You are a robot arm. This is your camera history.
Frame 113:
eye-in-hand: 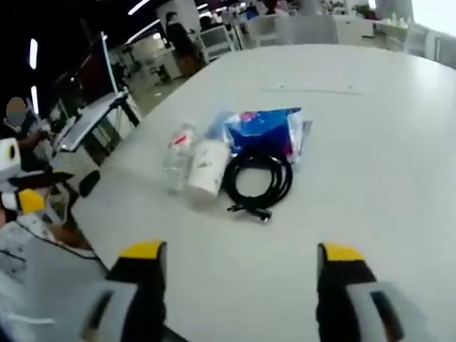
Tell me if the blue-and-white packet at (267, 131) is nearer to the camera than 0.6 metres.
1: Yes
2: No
1
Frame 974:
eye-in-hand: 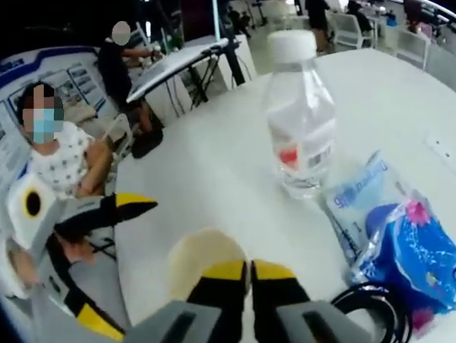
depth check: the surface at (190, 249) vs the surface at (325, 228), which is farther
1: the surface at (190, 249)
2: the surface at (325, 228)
2
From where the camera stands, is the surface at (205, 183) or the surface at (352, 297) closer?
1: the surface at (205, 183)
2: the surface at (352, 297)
2
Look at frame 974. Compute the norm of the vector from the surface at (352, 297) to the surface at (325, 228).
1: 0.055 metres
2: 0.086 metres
2
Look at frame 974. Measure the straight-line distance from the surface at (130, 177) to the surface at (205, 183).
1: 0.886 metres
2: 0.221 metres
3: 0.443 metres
2
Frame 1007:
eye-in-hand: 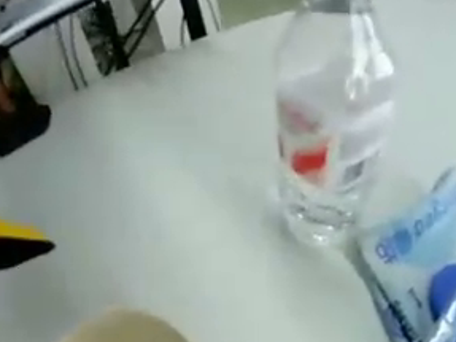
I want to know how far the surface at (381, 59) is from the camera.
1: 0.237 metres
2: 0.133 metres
2
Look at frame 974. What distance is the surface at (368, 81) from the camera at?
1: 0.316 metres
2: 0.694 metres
1
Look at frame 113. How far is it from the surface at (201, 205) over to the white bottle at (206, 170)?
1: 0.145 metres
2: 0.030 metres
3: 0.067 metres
3
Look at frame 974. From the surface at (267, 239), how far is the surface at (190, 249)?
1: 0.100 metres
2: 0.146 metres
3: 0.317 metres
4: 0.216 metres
1
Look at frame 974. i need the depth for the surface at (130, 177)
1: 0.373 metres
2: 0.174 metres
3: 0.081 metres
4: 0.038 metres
1
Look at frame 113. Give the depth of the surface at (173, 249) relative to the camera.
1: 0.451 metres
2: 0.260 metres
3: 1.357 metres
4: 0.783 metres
2
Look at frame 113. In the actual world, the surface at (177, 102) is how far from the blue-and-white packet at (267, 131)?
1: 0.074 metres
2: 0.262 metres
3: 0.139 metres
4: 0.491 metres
4
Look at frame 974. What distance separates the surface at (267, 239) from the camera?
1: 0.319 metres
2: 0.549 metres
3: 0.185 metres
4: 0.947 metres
3
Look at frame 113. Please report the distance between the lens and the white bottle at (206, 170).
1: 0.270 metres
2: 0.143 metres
1
